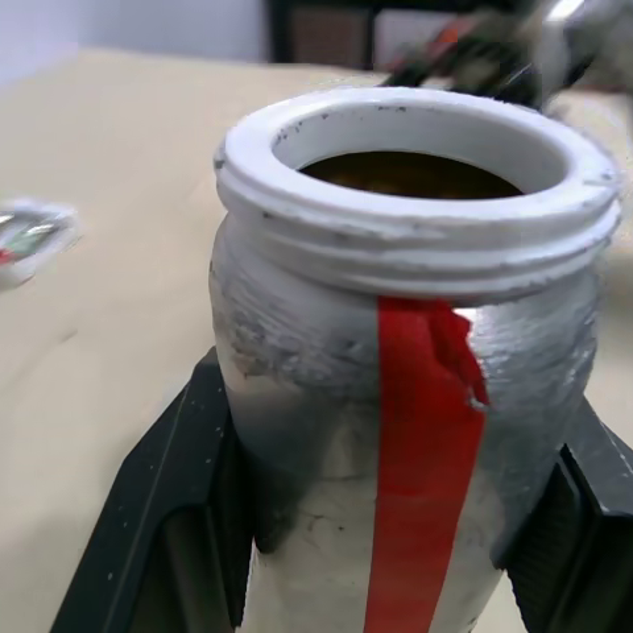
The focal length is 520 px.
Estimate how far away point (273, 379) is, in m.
0.056
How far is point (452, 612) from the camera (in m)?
0.072
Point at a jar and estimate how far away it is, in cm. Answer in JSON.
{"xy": [311, 251], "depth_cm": 5.1}
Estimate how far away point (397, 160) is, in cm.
6.9
